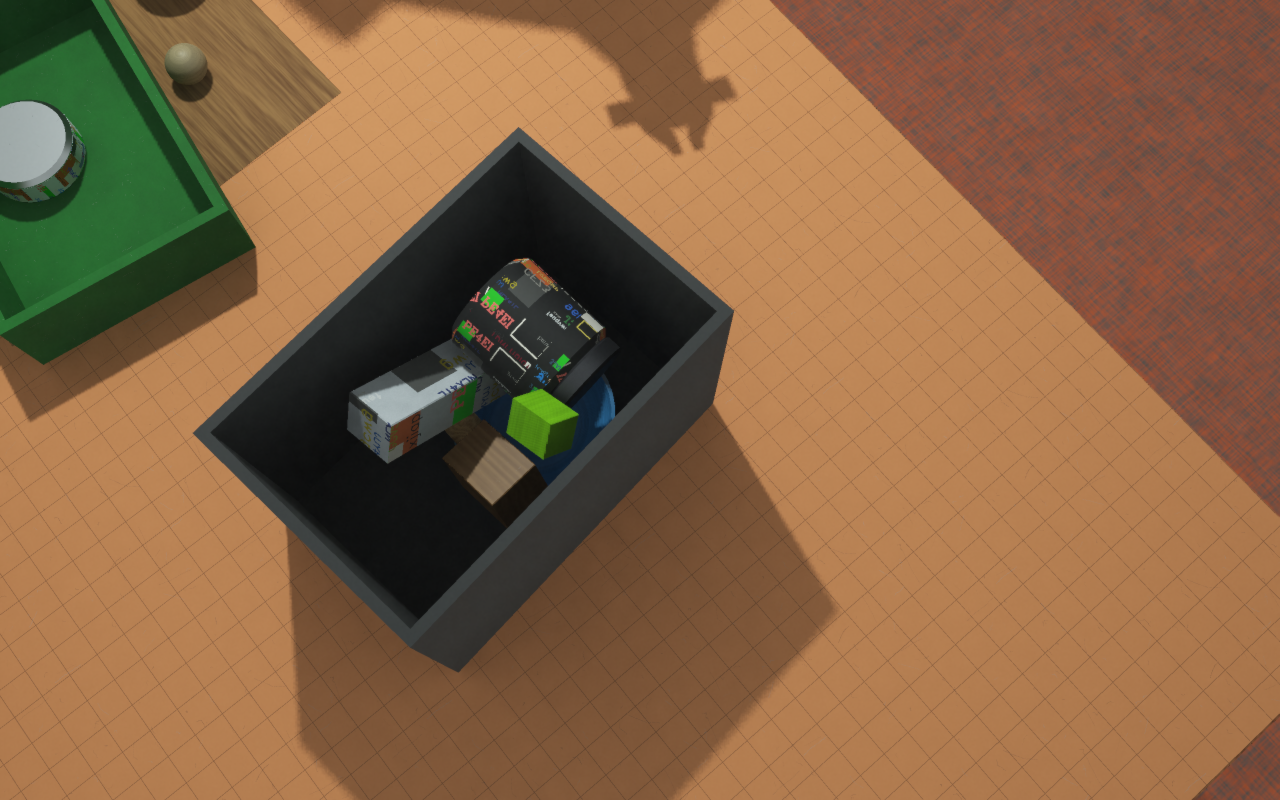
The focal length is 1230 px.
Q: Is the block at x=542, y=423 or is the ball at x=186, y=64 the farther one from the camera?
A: The ball.
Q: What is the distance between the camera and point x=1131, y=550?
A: 99.6 cm.
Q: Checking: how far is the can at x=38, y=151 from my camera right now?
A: 104.8 cm.
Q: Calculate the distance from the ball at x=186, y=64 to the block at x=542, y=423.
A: 52.0 cm.
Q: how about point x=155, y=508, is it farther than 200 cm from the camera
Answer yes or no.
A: No.
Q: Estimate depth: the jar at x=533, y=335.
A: 85.3 cm.
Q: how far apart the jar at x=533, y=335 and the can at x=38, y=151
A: 50.7 cm.
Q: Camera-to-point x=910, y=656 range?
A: 97.1 cm.
